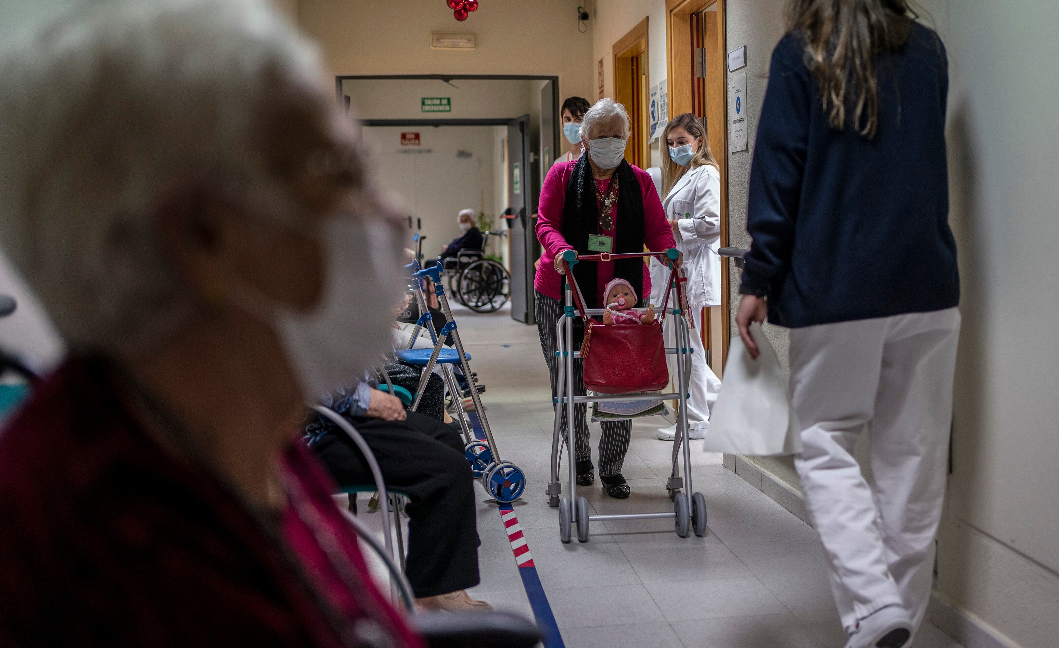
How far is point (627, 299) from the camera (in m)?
3.113
